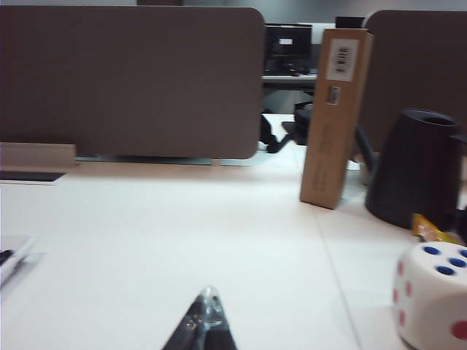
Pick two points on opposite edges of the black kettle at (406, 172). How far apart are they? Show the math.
Physical span ≈ 19.2 cm
Endpoints: (398, 225), (416, 109)
Apparent span = √((416 − 398)² + (225 − 109)²) = 117 px
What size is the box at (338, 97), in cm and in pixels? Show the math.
Physical span ≈ 29.4 cm
Endpoints: (321, 206), (349, 29)
Apparent span = √((349 − 321)² + (206 − 29)²) = 179 px
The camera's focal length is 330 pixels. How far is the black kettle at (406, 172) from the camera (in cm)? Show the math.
Depth = focal length × physical span / apparent span = 330 × 19.2 / 117 = 54.2 cm
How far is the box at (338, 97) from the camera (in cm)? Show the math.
Depth = focal length × physical span / apparent span = 330 × 29.4 / 179 = 54.2 cm
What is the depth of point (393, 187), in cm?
54.8
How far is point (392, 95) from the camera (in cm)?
70.1
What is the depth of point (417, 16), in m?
0.641
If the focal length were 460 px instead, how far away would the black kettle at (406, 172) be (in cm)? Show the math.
Depth = focal length × physical span / apparent span = 460 × 19.2 / 117 = 75.5 cm
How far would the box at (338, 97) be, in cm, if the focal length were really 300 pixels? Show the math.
Depth = focal length × physical span / apparent span = 300 × 29.4 / 179 = 49.3 cm
